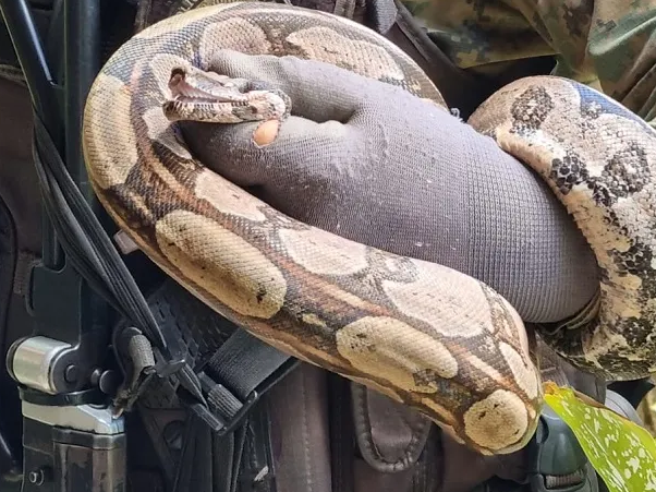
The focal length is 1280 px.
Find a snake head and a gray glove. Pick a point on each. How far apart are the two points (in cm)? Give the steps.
Snake head: at (220, 98), depth ~ 61.9 cm
Gray glove: at (402, 182), depth ~ 62.7 cm
Difference in the image plane ~ 9.7 cm
Depth difference = 62.7 - 61.9 = 0.8 cm
Distance = sqrt(difference in the image plane**2 + depth difference**2) = sqrt(9.7**2 + 0.8**2) = 9.7 cm
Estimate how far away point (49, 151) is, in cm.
73.7
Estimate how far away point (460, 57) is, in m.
0.852
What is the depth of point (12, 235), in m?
0.881
